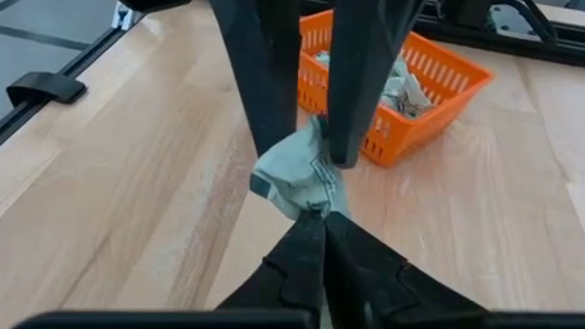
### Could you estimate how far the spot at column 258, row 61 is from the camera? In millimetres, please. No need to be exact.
It's 106 millimeters away.

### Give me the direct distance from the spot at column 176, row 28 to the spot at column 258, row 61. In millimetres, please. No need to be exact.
Looks like 370 millimeters.

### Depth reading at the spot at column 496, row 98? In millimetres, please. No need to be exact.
The spot at column 496, row 98 sits about 400 millimeters away.

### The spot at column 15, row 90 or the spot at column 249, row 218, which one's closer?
Going with the spot at column 249, row 218.

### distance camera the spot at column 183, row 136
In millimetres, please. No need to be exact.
312 millimeters.

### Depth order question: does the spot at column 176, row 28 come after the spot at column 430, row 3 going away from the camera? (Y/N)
N.

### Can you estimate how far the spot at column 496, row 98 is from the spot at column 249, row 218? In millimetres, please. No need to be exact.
282 millimeters or so.

